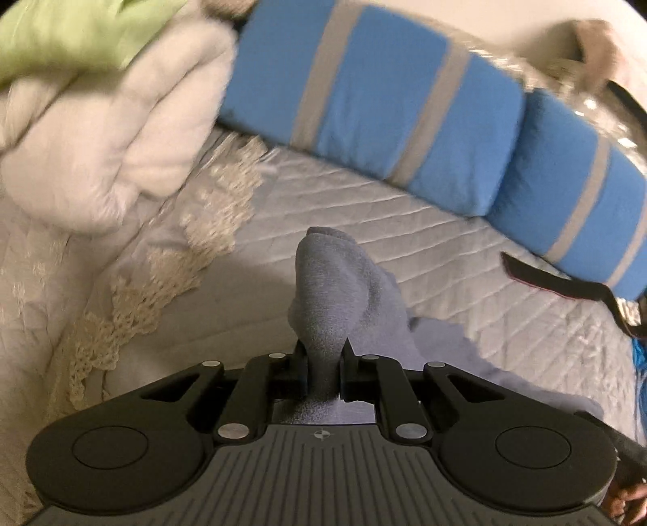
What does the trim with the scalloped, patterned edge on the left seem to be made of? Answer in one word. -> Lace
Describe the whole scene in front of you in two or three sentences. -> A black two-jawed gripper is over a pale quilted cover, with a bunched grey-blue cloth between its jaws. Blue cushions with beige stripes lie along the far side, and a puffy cream bundle with something light green on top sits at the upper left. A dark strap lies on the right, and part of a hand shows at the lower right edge.
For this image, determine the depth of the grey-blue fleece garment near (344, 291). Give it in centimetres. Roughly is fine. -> approx. 13 cm
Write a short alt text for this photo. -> Gripper holding grey-blue cloth over quilted cover
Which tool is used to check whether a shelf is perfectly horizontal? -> A spirit level
